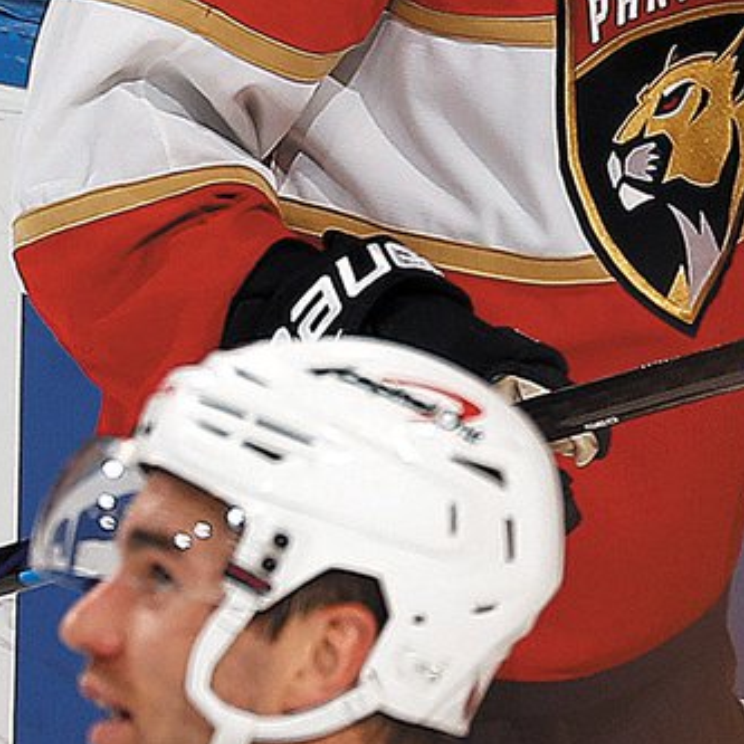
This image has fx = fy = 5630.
At what distance from the camera does the white hockey helmet at [347, 510] appear, in m? Answer: 3.02 m
distance from the black hockey glove at [401, 316] to the white hockey helmet at [347, 510], in m? Answer: 0.69 m
What's the camera's distance to the black hockey glove at [401, 316], in m? Answer: 3.69 m
